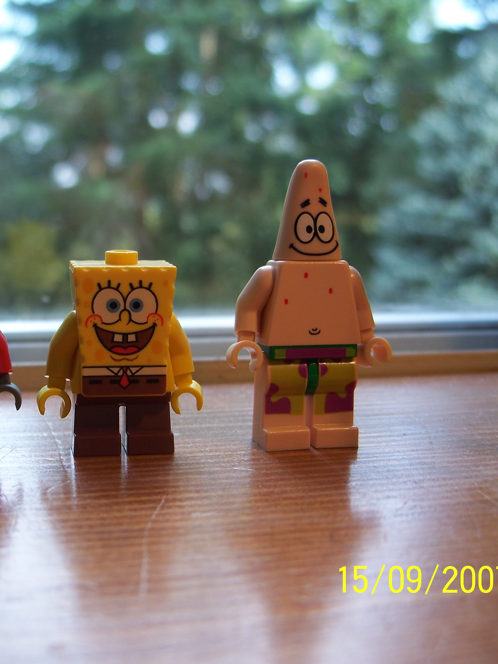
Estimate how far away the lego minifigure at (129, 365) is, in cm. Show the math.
Endpoints: (119, 249), (119, 455)
Actual size ≈ 3.2 cm
Size in the image = 455 - 249 = 206 px
Focal length ≈ 950 px
Distance = focal length * actual size / size in the image = 950 * 3.2 / 206 = 14.8 cm
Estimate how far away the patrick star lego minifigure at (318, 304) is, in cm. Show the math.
Endpoints: (316, 160), (264, 449)
Actual size ≈ 4.7 cm
Size in the image = sqrt((316 - 264)^2 + (449 - 160)^2) = 294 px
Distance = focal length * actual size / size in the image = 950 * 4.7 / 294 = 15.2 cm
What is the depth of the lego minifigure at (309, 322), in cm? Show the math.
Endpoints: (313, 160), (267, 450)
Actual size ≈ 4.7 cm
Size in the image = sqrt((313 - 267)^2 + (450 - 160)^2) = 294 px
Distance = focal length * actual size / size in the image = 950 * 4.7 / 294 = 15.2 cm
